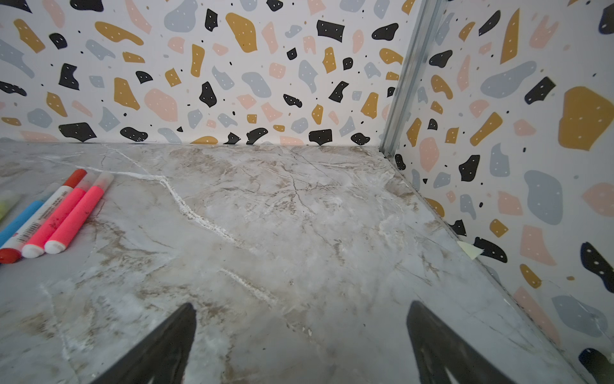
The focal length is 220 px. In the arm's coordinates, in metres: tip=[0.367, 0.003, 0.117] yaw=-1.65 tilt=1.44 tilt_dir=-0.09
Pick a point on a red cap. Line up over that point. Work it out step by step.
Red cap: pixel (77, 175)
Where the gripper would land: below the image
Error right in the image: about -0.307 m
Error up in the image: about 0.217 m
Image right, in the arm's axes = (cos(yaw), sin(yaw)) = (cos(-1.65), sin(-1.65)) = (-0.079, -0.997)
Image up, in the arm's axes = (-sin(yaw), cos(yaw)) = (0.997, -0.079)
Move = error right * image right + error up * image up = -0.307 * (-0.079, -0.997) + 0.217 * (0.997, -0.079) = (0.241, 0.289) m
New position = tip + move = (0.367, 0.003) + (0.241, 0.289) = (0.608, 0.292) m
Length of the move = sqrt(0.241^2 + 0.289^2) = 0.376 m
Already lined up (within 0.02 m)? 0.376 >= 0.02, so no
